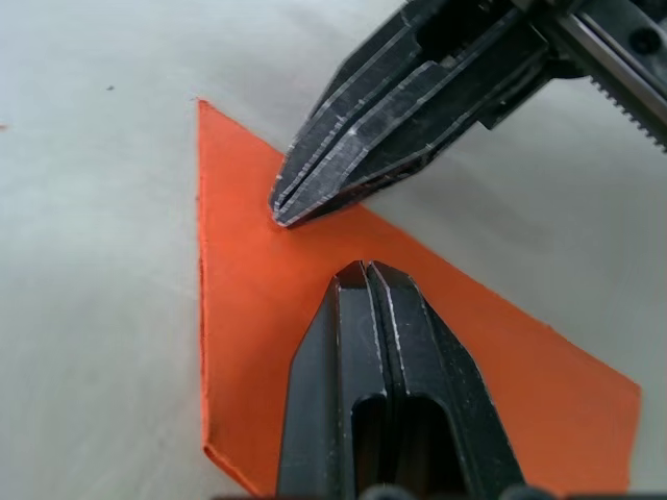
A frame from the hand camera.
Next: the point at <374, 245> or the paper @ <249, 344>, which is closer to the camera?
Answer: the paper @ <249, 344>
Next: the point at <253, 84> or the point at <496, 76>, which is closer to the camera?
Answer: the point at <496, 76>
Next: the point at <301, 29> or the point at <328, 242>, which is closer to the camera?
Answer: the point at <328, 242>
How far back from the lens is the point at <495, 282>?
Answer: about 4.7 inches
